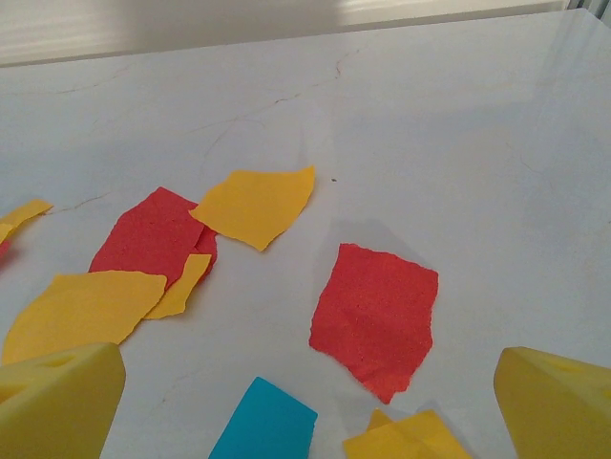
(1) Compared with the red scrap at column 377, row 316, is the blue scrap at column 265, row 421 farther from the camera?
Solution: No.
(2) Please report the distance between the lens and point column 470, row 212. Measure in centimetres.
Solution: 21.2 centimetres.
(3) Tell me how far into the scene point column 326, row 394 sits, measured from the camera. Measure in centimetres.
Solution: 15.6 centimetres.
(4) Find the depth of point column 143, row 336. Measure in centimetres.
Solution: 18.2 centimetres.
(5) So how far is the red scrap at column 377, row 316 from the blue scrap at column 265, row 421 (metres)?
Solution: 0.067 metres.
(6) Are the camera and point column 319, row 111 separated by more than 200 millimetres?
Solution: Yes.
